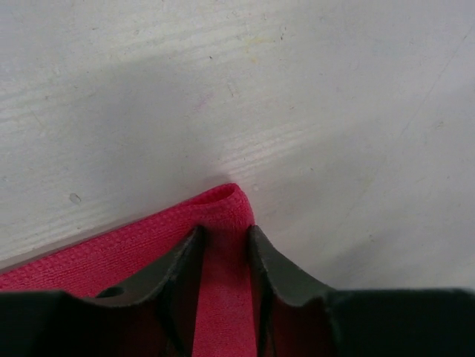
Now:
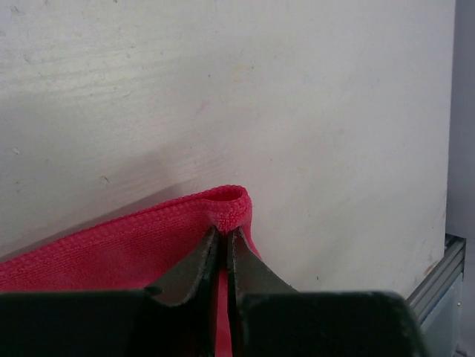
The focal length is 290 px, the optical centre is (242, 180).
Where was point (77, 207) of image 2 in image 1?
[47, 228]
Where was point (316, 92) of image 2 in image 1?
[396, 66]
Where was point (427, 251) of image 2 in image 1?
out of view
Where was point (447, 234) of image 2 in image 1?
out of view
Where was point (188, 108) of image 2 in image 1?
[181, 105]
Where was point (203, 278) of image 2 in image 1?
on the gripper
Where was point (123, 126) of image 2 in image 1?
[92, 133]
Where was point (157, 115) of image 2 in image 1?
[137, 117]
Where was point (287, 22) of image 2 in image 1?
out of view
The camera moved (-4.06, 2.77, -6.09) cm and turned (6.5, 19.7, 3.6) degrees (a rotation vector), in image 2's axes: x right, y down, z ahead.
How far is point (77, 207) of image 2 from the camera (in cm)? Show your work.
Same point in image 1: (47, 228)
Lens distortion: small
Corrected for the turn = (47, 228) rotated by (-6.5, -19.7, -3.6) degrees = (-158, 312)
Disparity in x = -158 - 77 = -235 px
Pixels from centre = -158 - 242 = -400 px
Depth = (focal length * move right - pixels from centre * move ahead) / disparity = (290 * (-4.06) - (-400) * (-6.09)) / (-235) = (-1177.4 - 2436) / (-235) = -3613.4 / (-235) = 15.4 cm
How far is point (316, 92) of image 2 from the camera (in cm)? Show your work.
Same point in image 1: (396, 66)
Lens distortion: small
Corrected for the turn = (396, 66) rotated by (-6.5, -19.7, -3.6) degrees = (276, 107)
Disparity in x = 276 - 316 = -40 px
Pixels from centre = 276 - 242 = 34 px
Depth = (focal length * move right - pixels from centre * move ahead) / disparity = (290 * (-4.06) - 34 * (-6.09)) / (-40) = (-1177.4 - (-207.06)) / (-40) = -970.34 / (-40) = 24.3 cm
